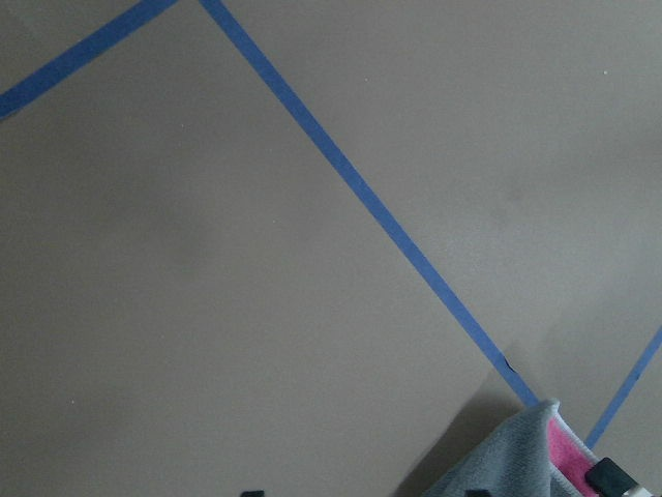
**What's the camera depth reading for the towel seen at <534, 455>?**
30.6 centimeters.

**Of the surface at <389, 179> and the surface at <193, 410>, which is a longer way from the camera?**
The surface at <389, 179>.

**What distance separates the towel seen at <534, 455> from the surface at <71, 324>?**
28.3 centimeters.

**Which sits further from the lens, the surface at <71, 324> or the surface at <482, 51>?**
The surface at <482, 51>.

**How far away does the surface at <162, 214> sit from the point where this was shot?**
25.1 centimeters.

**Which of the surface at <553, 310> or the surface at <116, 313> is the shorter distance from the camera?**
The surface at <116, 313>.

**How far is the surface at <553, 310> from the surface at <162, 214>?**
27.0 centimeters.

